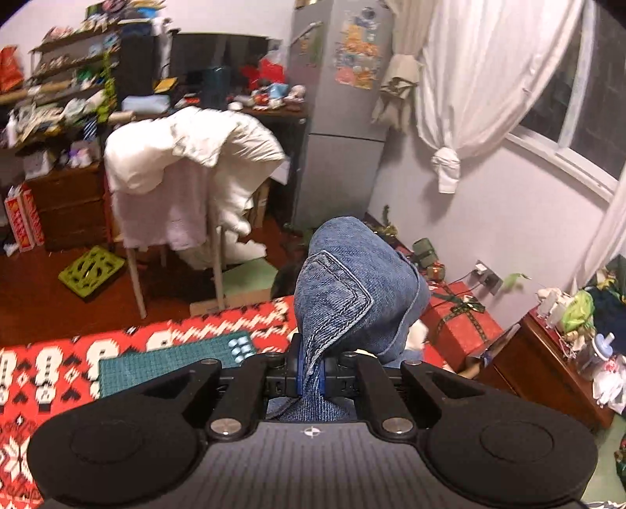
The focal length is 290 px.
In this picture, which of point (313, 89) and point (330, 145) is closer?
point (313, 89)

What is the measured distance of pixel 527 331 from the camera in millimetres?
710

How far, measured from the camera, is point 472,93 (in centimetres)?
96.6

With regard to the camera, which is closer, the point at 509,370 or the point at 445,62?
the point at 509,370

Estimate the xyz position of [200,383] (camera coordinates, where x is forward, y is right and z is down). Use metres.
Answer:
(0.078, -0.034, 0.033)

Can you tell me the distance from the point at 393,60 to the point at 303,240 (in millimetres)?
1118

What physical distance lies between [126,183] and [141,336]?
405 mm

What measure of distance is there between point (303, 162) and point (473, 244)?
3.208 ft

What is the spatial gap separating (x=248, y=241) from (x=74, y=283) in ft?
3.27

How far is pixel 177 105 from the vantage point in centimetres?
115.3

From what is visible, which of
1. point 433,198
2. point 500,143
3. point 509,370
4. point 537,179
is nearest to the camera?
point 509,370

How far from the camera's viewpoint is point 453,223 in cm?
137.3

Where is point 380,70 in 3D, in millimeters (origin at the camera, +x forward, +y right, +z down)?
(1257, 360, -1085)

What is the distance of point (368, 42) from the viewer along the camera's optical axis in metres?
1.12

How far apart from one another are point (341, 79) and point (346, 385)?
152.9 cm

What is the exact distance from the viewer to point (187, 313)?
1163mm

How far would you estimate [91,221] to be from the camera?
1.27 m

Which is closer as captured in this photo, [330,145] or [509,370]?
[509,370]

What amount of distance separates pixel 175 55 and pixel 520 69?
5.668ft

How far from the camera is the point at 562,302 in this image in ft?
2.12

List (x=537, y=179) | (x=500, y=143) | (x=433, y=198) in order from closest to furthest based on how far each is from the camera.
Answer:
(x=537, y=179) → (x=500, y=143) → (x=433, y=198)

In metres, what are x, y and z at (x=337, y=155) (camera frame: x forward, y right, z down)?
(1.532, 0.137, -0.658)

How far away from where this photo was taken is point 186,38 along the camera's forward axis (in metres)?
1.13
